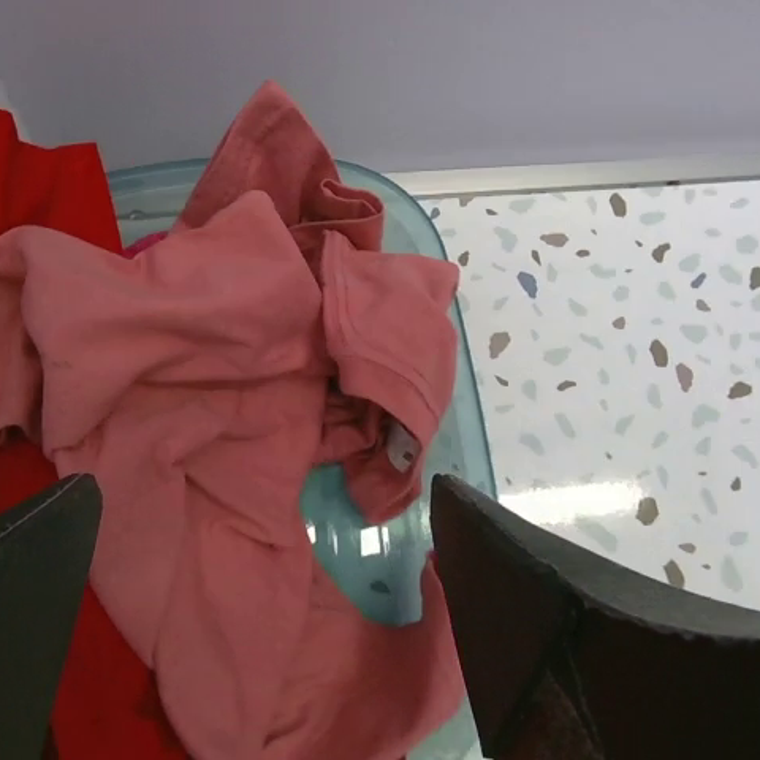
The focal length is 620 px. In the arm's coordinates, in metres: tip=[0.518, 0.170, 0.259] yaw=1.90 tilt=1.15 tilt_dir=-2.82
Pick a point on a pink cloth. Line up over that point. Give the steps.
Pink cloth: at (165, 372)
Spot straight below the gripper: (269, 537)
Error right in the image ≈ -0.048 m
Error up in the image ≈ 0.070 m
Image right, in the arm's axes = (cos(yaw), sin(yaw)) = (cos(1.90), sin(1.90)) = (-0.323, 0.946)
Image up, in the arm's axes = (-sin(yaw), cos(yaw)) = (-0.946, -0.323)
Move = error right × image right + error up × image up = -0.048 × (-0.323, 0.946) + 0.070 × (-0.946, -0.323) = (-0.051, -0.068) m
Target = tip + move = (0.518, 0.170) + (-0.051, -0.068) = (0.467, 0.102) m
Distance to move = √((-0.051)² + (-0.068)²) = 0.085 m
Lined up to begin with (within 0.02 m)? 0.085 ≥ 0.02, so no
